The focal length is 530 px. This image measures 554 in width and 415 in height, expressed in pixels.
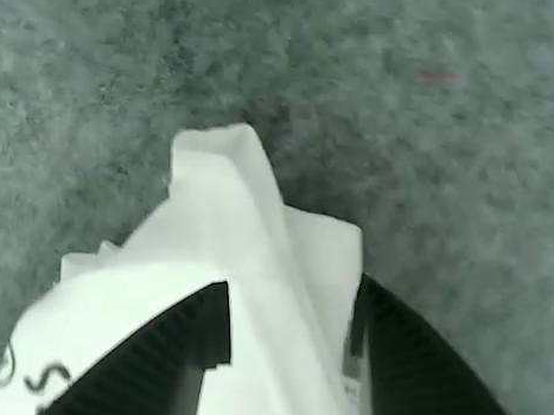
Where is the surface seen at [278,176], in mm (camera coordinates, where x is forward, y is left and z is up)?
(182, 0, 11)

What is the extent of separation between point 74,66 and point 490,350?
0.571ft

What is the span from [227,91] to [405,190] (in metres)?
0.068

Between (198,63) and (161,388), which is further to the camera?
(198,63)

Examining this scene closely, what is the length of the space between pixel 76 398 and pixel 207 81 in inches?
4.51

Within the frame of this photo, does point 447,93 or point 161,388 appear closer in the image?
point 161,388

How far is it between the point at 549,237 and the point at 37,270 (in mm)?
180

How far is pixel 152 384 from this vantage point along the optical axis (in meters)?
0.096

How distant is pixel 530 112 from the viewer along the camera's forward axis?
0.571 feet

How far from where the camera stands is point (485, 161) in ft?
0.585

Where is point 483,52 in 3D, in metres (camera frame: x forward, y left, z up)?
(0.171, -0.065, 0.049)

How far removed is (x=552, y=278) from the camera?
186 mm

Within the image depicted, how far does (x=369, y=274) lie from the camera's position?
7.43 inches

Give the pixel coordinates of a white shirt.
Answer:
[228, 206]

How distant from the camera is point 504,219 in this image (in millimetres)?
182

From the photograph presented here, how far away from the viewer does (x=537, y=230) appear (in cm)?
18.3

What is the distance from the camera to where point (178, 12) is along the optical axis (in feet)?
0.563
